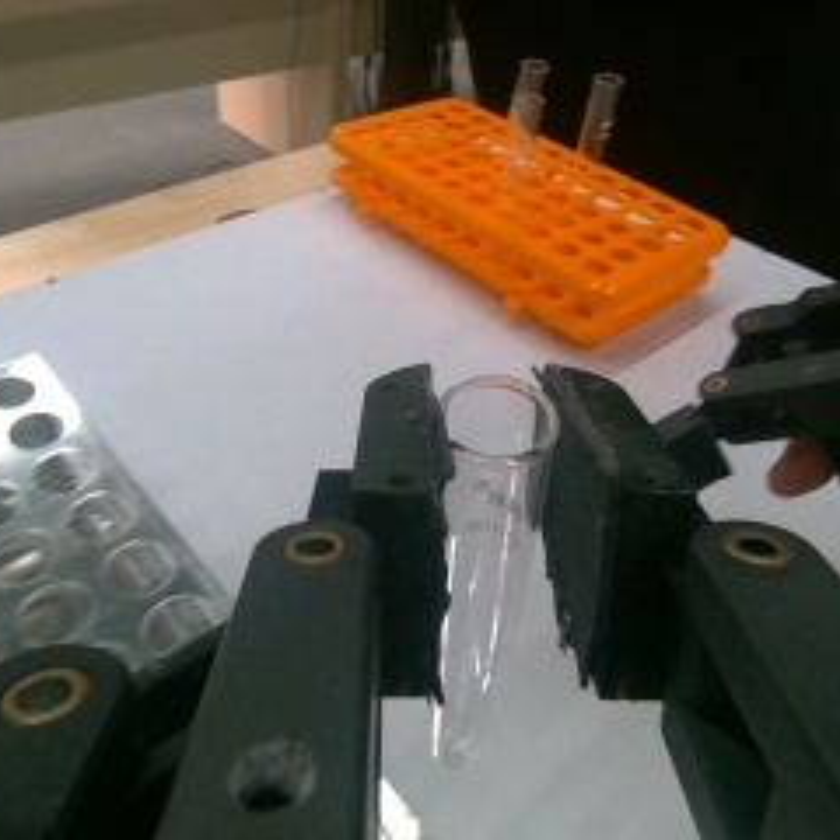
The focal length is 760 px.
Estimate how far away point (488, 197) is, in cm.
45.2
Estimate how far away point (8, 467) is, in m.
0.233
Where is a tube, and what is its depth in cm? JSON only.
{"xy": [498, 411], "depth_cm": 10.6}
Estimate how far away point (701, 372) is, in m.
0.418
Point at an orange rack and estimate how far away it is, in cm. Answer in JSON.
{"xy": [561, 232], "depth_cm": 42.5}
